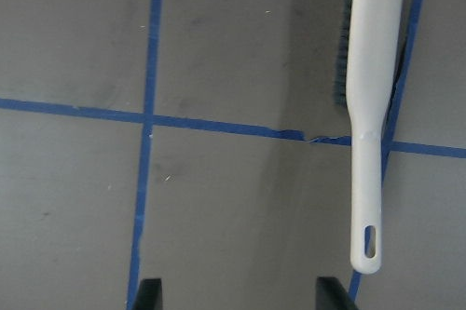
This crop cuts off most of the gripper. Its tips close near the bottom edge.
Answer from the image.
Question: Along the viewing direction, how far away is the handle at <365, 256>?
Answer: ~37.2cm

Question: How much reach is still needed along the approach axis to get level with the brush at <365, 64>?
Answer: ~21.0cm

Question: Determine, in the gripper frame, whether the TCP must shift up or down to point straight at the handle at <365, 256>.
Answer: down

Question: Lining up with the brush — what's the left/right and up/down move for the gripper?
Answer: right 11.7cm; up 10.4cm

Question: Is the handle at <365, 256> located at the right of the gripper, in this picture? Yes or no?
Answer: yes

